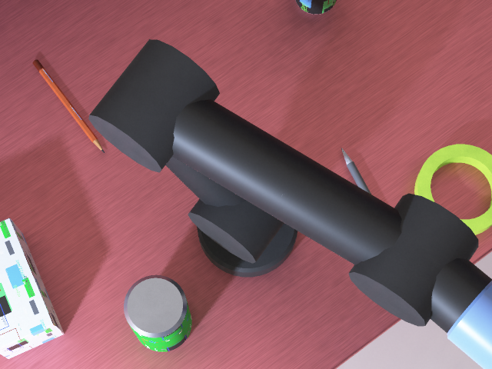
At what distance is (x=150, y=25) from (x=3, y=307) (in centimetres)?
39.6

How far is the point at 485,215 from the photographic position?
1.303 m

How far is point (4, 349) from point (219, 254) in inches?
10.11

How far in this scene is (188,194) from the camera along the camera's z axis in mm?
1334

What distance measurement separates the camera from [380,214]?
42.54 inches

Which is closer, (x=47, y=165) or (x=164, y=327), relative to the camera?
(x=164, y=327)

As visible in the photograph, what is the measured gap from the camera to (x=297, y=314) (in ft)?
4.252

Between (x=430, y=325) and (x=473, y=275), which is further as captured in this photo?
(x=430, y=325)

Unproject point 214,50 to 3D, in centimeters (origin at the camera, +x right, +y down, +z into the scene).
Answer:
(-3.9, -16.4, 138.4)

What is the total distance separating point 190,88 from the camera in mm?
1075

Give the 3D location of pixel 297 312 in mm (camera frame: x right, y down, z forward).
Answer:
(59, 146, 1297)

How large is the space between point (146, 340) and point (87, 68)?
36.2 cm

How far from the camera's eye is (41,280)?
1.303 m

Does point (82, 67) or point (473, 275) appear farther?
point (82, 67)

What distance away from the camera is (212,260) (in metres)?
1.290

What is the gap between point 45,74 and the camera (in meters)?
1.366

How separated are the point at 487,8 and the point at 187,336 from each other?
1.788ft

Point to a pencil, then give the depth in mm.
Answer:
(67,104), 1356 mm
